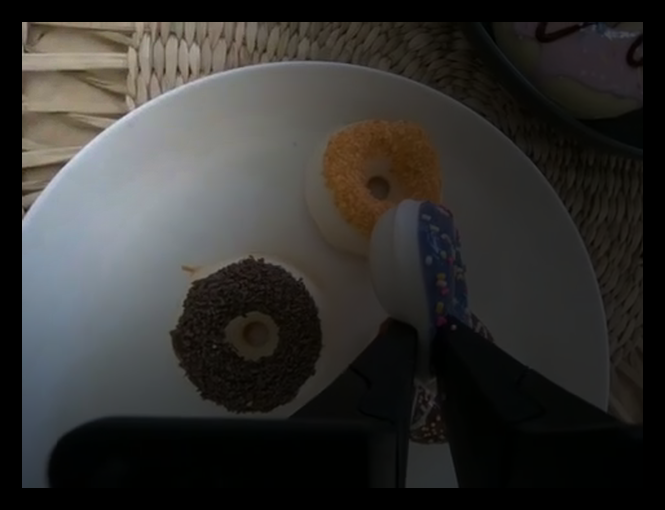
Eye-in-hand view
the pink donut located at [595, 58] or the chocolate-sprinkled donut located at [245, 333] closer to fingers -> chocolate-sprinkled donut
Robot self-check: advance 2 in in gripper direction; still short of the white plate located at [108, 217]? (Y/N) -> N.
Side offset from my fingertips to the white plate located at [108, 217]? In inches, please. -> left by 3.5
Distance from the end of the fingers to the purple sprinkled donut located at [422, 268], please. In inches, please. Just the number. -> 0.9
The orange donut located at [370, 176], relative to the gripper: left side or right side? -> left
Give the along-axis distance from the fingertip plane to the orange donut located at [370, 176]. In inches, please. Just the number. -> 1.7
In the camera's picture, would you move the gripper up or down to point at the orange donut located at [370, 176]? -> up
